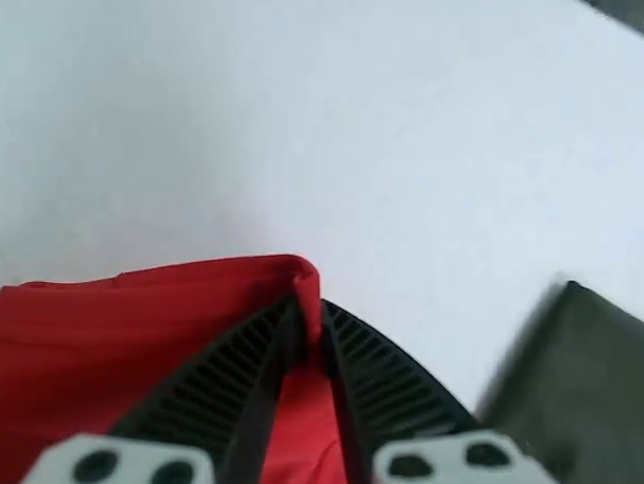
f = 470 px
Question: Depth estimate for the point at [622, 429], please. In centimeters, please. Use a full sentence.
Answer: The z-distance from the camera to the point at [622, 429] is 23.6 centimeters.

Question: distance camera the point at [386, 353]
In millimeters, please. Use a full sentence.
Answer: The estimated depth of the point at [386, 353] from the camera is 111 millimeters.

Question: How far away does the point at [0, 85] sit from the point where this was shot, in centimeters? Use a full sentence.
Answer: In camera coordinates, the point at [0, 85] has a depth of 24.1 centimeters.

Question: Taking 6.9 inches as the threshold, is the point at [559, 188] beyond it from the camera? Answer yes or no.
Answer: yes

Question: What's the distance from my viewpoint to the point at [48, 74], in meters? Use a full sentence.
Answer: Relative to the camera, the point at [48, 74] sits at a depth of 0.243 meters.

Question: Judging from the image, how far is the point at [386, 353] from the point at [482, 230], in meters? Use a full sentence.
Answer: The direct distance between the point at [386, 353] and the point at [482, 230] works out to 0.161 meters.

